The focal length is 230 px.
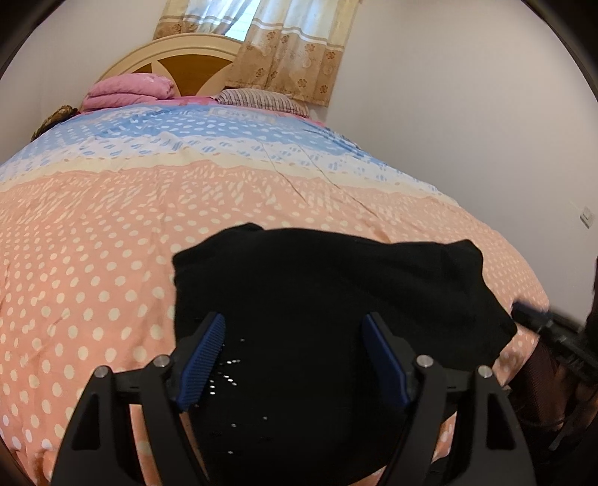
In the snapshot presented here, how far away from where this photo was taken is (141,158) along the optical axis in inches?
12.98

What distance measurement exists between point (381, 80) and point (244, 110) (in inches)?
54.27

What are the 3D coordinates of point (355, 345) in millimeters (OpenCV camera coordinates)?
(36, 51, 122)

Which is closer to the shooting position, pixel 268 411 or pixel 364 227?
pixel 268 411

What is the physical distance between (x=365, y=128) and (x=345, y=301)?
7.067ft

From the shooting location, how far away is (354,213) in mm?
323

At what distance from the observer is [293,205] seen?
0.30 metres

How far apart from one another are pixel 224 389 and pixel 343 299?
0.294 feet

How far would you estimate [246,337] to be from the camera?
0.390ft

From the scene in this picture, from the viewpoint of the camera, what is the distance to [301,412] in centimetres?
9.3

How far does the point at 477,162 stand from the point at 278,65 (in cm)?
154.3

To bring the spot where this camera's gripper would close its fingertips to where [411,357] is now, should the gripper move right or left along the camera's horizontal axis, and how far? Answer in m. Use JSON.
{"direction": "right", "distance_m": 0.045}

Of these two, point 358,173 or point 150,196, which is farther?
point 358,173

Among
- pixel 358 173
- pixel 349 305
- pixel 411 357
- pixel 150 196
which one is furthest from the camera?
pixel 358 173

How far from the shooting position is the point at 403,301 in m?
0.15

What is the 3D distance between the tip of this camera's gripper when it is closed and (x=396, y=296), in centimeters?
8.1

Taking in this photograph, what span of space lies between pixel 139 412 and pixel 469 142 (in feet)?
5.63

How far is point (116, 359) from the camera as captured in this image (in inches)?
4.00

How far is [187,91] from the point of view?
125.4 cm

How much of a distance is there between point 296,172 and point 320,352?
36.7 centimetres

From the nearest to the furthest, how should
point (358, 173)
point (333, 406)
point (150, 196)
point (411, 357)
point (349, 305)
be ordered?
point (411, 357) → point (333, 406) → point (349, 305) → point (150, 196) → point (358, 173)

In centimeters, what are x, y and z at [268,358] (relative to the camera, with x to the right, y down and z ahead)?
(-1.2, 5.3, 11.2)

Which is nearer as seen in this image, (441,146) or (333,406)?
(333,406)

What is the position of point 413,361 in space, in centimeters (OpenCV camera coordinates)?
(4.4, 3.8, 6.9)

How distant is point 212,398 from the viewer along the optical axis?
0.296ft

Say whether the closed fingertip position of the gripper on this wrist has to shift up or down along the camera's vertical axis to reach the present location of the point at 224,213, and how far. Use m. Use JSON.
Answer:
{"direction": "up", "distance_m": 0.082}

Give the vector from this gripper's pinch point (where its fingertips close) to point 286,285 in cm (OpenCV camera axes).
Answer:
(-0.3, -1.7, 1.2)
